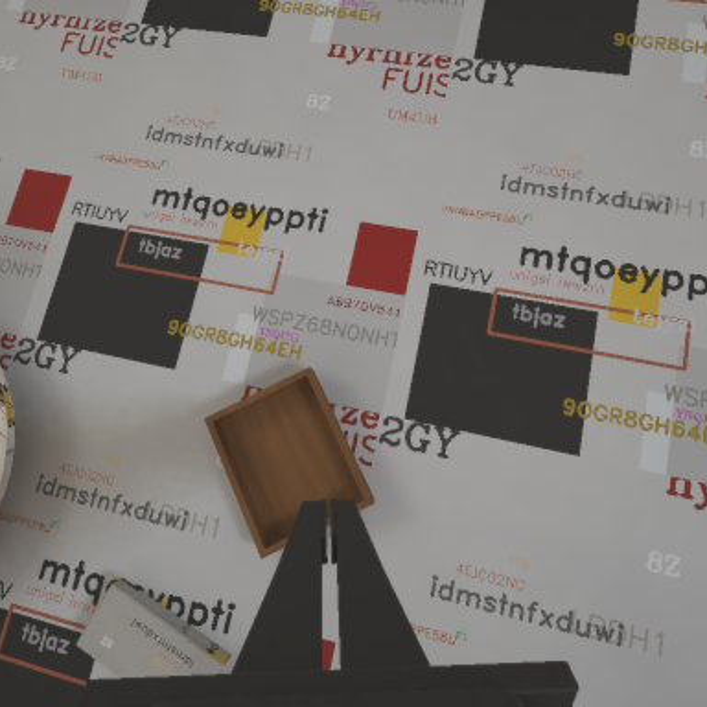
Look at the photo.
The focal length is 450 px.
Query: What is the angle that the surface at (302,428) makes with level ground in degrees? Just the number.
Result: 0
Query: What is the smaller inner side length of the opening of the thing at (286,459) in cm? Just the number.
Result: 5.4
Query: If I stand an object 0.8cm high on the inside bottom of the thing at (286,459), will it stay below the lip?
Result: Yes.
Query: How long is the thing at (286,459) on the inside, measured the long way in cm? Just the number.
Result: 6.8
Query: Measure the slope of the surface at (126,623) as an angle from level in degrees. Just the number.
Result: 0
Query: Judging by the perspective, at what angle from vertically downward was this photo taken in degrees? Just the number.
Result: 11
